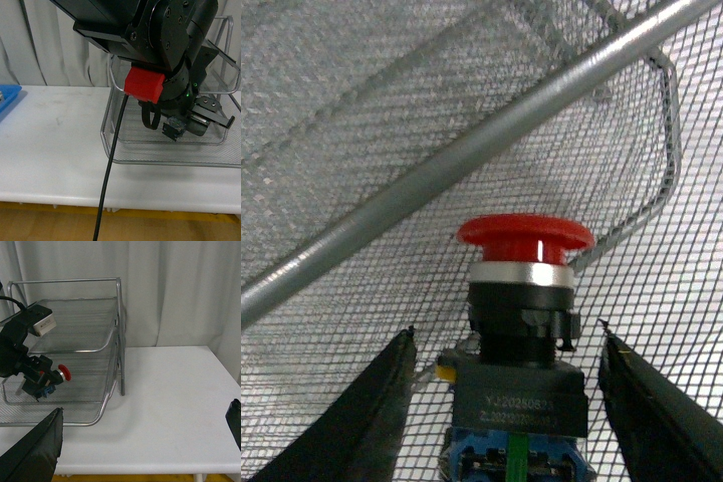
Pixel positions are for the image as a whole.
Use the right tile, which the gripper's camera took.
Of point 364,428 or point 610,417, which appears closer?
point 364,428

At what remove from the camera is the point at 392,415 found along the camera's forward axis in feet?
0.265

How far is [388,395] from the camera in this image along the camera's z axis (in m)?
0.078

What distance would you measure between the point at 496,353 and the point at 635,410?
1.18 inches

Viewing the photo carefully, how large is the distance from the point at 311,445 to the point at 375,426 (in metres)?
0.012

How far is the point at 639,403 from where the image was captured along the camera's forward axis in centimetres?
7.9

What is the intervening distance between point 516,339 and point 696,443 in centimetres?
3.7

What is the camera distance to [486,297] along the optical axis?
9.0 cm

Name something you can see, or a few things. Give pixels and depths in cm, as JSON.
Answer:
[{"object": "button", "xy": [525, 236], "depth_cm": 9.1}]

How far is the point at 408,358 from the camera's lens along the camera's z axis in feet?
0.280

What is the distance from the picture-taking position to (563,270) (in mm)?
91

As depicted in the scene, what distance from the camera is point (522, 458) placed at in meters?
0.082

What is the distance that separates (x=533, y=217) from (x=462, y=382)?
0.039 metres

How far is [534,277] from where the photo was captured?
88 millimetres

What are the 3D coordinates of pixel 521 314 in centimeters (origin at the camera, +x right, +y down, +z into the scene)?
(0.9, 1.6, 8.8)

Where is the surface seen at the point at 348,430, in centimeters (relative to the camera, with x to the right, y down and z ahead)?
(-2.3, 3.2, 6.7)

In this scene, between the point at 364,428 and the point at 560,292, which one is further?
the point at 560,292
